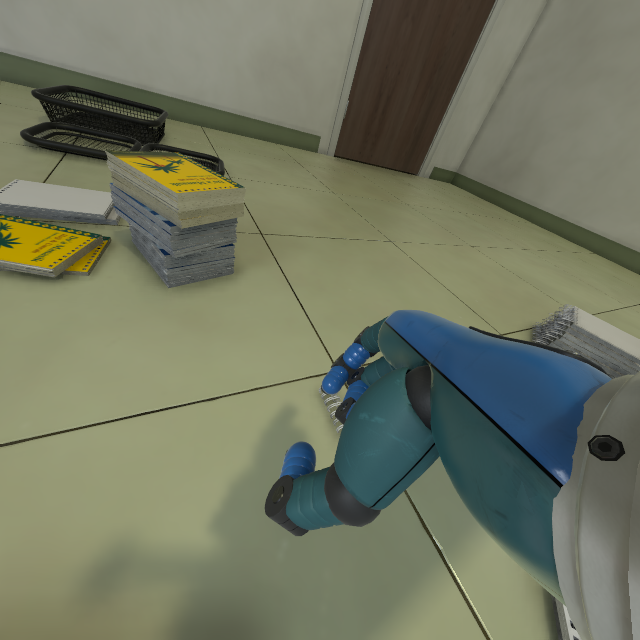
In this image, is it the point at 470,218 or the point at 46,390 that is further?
the point at 470,218

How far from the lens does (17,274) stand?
335mm

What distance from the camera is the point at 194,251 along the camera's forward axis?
373 mm

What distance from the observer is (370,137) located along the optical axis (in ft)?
5.71

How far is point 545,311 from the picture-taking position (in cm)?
68.9

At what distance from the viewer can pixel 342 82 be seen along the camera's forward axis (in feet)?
4.81

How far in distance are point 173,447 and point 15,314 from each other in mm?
250

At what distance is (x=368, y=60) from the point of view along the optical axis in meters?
1.45

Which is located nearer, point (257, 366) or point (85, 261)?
point (257, 366)

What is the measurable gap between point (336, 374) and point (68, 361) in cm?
28.7

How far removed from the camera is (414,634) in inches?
7.35

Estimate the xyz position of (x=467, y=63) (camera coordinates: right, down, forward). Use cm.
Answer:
(95.0, -165.3, 167.3)

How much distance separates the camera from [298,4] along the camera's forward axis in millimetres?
1198

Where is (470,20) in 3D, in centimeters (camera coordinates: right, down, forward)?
(88.1, -175.2, 151.9)

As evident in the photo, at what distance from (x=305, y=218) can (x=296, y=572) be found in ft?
2.40

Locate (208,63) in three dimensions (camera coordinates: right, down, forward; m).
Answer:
(-0.519, -1.194, 1.209)

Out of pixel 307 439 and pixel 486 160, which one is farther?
pixel 486 160

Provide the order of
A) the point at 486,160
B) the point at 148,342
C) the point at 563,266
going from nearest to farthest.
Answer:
the point at 148,342 → the point at 563,266 → the point at 486,160

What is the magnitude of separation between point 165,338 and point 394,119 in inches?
81.42

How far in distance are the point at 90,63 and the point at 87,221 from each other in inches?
47.60

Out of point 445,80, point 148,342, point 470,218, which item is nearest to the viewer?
point 148,342

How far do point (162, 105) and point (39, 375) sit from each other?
1533mm

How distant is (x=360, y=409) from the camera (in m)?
0.09
